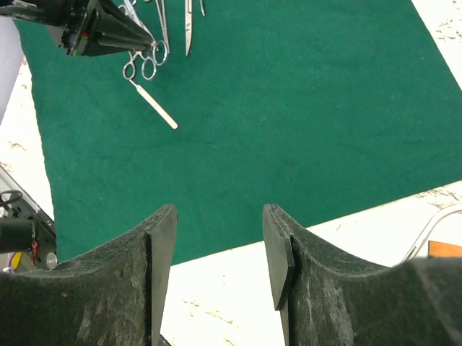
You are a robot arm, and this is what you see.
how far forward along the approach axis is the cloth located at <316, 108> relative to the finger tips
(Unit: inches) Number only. 6.6
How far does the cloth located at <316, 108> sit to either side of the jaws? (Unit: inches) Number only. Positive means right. +3.9
